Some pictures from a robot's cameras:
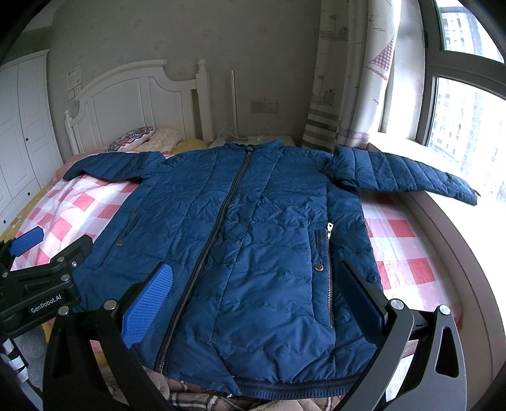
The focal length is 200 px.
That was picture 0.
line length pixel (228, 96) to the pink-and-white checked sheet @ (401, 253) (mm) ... 1220
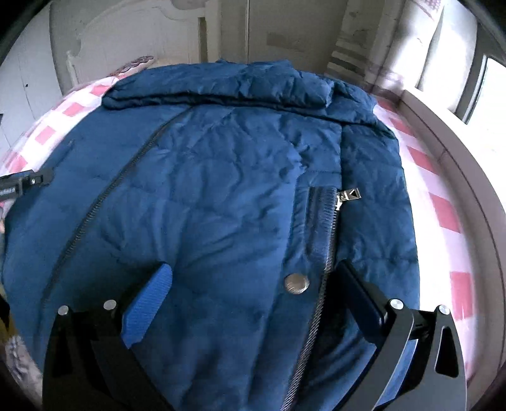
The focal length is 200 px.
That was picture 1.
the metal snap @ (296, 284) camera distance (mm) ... 102
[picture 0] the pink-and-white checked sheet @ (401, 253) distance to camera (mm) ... 259
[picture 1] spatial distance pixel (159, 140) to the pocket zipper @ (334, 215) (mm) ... 183
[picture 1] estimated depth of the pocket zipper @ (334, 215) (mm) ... 130
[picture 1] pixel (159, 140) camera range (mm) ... 181
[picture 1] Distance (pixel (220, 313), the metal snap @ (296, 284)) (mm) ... 44
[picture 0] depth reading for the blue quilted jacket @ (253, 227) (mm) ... 264
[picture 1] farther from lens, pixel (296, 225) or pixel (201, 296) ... pixel (296, 225)
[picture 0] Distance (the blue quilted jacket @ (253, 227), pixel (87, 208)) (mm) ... 377
